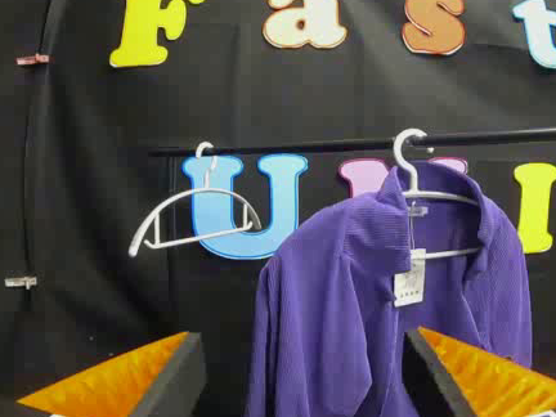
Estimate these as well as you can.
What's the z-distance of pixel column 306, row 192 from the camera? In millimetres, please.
1074mm.
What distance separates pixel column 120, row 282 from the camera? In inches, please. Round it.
45in.
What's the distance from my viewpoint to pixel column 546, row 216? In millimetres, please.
1049mm.
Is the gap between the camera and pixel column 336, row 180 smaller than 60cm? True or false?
False.
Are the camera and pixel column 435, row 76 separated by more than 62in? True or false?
False.
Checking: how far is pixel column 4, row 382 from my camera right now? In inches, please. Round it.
36in.
